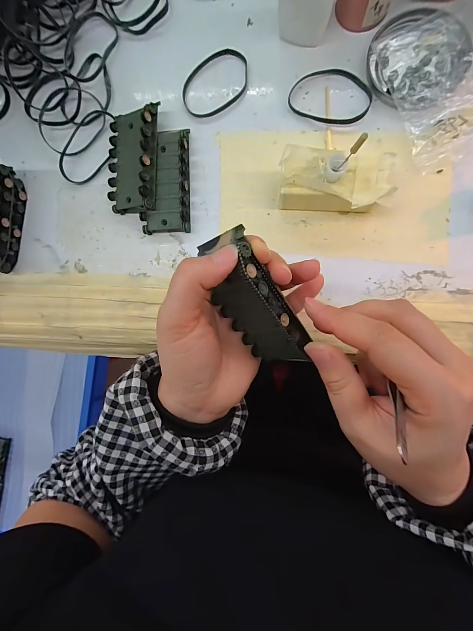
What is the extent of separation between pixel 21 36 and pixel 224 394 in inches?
15.14

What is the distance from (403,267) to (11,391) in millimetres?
739

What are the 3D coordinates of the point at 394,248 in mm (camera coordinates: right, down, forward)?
(133, -57, 245)

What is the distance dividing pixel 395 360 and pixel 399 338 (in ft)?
0.037

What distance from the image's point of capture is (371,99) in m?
0.248

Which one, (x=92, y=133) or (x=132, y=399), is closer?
(x=132, y=399)

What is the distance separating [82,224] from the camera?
0.929ft

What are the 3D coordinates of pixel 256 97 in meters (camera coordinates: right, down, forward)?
(0.019, -0.199, 0.264)

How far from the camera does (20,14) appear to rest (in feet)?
0.920

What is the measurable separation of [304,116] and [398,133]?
81mm

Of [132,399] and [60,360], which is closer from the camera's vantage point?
[132,399]

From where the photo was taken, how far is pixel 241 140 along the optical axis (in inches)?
10.38

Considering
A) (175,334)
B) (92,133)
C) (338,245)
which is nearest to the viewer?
(175,334)

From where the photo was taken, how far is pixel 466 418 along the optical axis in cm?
13.5

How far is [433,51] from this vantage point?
0.780 ft

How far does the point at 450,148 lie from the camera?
234 mm

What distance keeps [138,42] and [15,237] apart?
0.736 ft

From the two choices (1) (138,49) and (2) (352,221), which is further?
(1) (138,49)

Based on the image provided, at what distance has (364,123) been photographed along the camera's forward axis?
0.250 m

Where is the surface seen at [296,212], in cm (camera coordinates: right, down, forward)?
(5.3, -9.1, 25.7)

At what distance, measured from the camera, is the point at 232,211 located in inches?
10.38

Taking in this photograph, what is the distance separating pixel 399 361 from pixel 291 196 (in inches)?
5.95

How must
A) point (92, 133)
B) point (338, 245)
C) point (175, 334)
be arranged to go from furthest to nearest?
1. point (92, 133)
2. point (338, 245)
3. point (175, 334)
